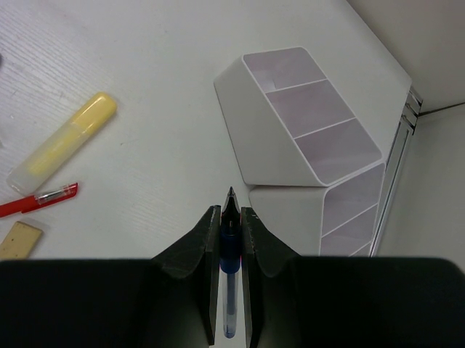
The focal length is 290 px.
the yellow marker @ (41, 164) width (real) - 0.023m
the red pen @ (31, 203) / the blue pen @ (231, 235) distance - 0.217m
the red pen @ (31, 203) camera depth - 0.252m
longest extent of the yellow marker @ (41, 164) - 0.117m
